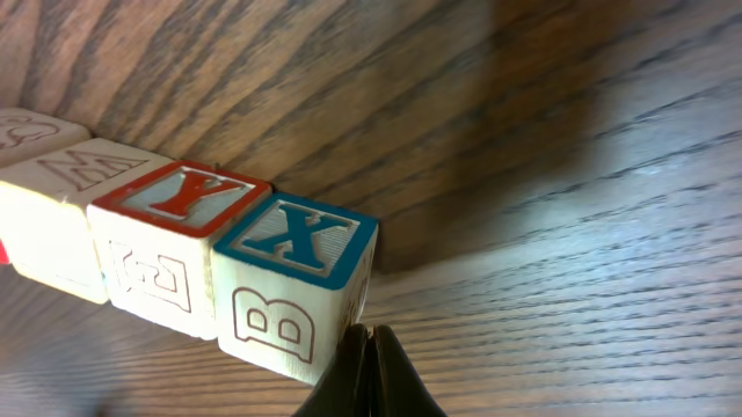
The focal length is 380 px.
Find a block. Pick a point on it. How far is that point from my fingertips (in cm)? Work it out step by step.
Where the fingertips would meet: pixel (366, 344), depth ≈ 9.5 cm
Block: pixel (292, 256), depth ≈ 7.9 cm
Forward = object depth - fingertip depth = 7.9 - 9.5 = -1.6 cm
Right of the fingertips ≈ -1.6 cm
Down from the fingertips ≈ -2.4 cm
Distance = sqrt(forward^2 + right^2 + down^2) = sqrt((-1.6)^2 + (-1.6)^2 + (-2.4)^2) = 3.3 cm
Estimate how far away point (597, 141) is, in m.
0.070
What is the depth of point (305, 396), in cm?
16.2
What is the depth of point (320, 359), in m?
0.081
